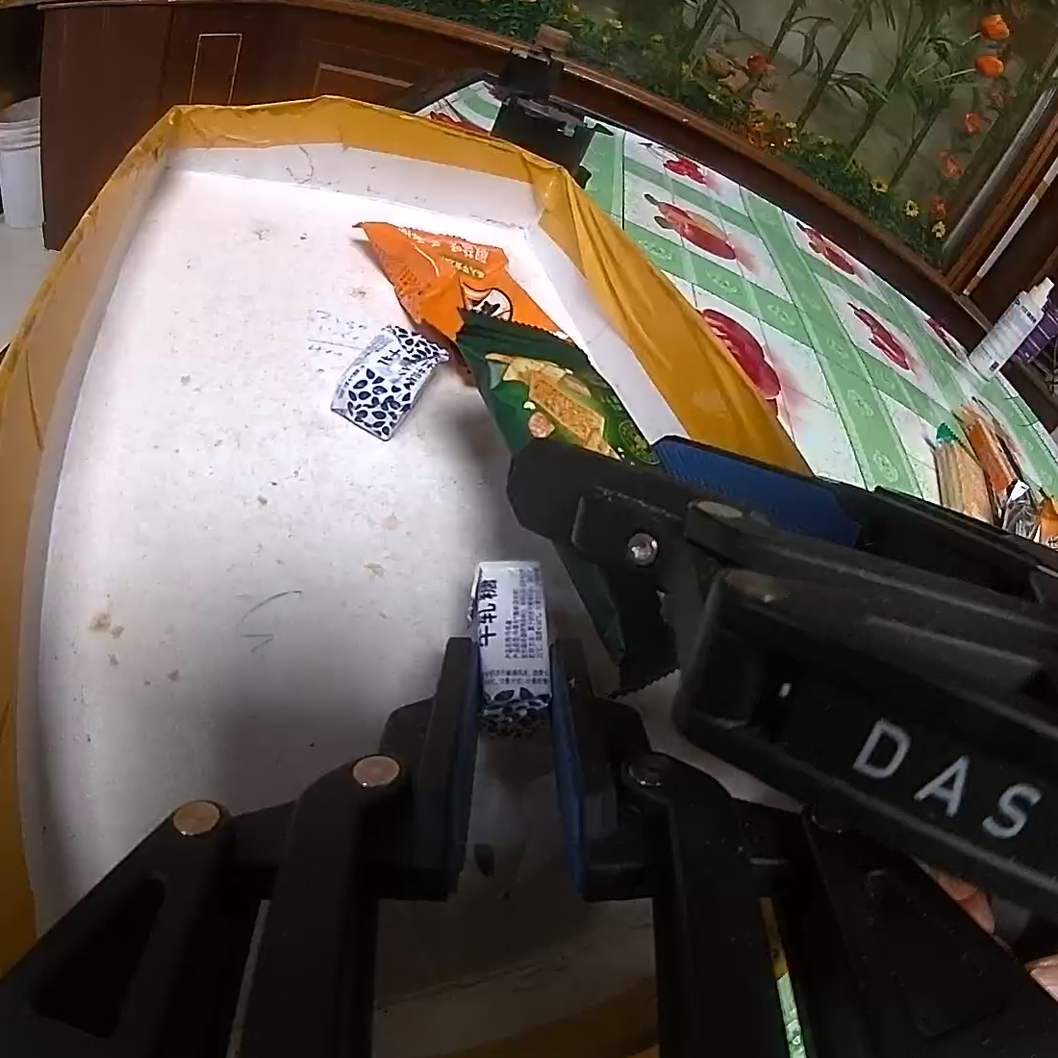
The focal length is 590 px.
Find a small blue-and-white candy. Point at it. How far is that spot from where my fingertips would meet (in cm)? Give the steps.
Where the fingertips would meet: at (513, 654), depth ≈ 13.1 cm
Small blue-and-white candy: at (510, 623), depth ≈ 12.0 cm
Forward = object depth - fingertip depth = 12.0 - 13.1 = -1.1 cm
Right of the fingertips ≈ -0.1 cm
Down from the fingertips ≈ -0.9 cm
Straight-line distance = √(forward² + right² + down²) = √((-1.1)² + (-0.1)² + (-0.9)²) = 1.4 cm
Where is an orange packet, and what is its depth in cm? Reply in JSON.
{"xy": [422, 267], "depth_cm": 19.4}
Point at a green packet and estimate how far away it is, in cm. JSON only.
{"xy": [557, 402], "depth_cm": 13.7}
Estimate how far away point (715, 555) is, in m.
0.077
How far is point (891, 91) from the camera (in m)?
0.959
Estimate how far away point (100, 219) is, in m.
0.125
